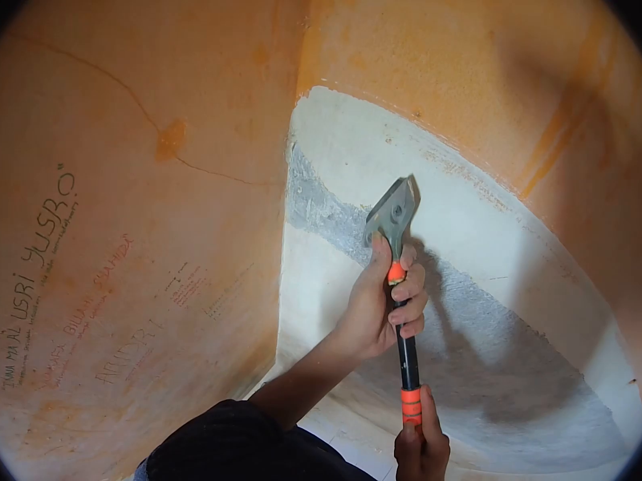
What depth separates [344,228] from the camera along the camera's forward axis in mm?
341

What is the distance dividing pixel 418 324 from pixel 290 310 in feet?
1.75

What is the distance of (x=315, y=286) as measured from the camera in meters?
0.53

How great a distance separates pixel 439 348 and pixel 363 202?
308 millimetres

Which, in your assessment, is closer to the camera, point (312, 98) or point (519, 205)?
point (519, 205)

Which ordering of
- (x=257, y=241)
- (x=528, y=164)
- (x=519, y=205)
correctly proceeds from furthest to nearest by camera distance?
1. (x=257, y=241)
2. (x=519, y=205)
3. (x=528, y=164)

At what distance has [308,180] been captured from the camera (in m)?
0.32

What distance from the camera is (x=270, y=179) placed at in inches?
11.87

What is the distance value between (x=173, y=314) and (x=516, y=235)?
0.41m

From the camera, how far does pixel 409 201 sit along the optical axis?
0.718 feet

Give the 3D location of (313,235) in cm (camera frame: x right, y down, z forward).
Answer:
(-1.2, -0.8, 39.6)

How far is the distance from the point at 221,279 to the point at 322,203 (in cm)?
18.9

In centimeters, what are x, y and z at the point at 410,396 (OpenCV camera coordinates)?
(9.6, 16.3, 21.1)

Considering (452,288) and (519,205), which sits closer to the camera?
(519,205)

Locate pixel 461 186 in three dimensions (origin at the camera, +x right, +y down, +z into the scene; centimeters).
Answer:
(13.0, -5.0, 19.7)

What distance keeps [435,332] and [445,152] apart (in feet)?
0.98

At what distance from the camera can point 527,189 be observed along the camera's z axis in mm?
154

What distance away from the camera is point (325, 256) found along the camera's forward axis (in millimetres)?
415

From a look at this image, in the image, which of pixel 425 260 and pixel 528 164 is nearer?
pixel 528 164

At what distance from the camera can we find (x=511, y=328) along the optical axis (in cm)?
25.0

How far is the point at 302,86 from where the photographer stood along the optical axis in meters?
0.22

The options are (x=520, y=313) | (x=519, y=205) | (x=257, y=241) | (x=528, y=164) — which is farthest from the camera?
(x=257, y=241)

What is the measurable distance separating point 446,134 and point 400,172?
0.216 feet
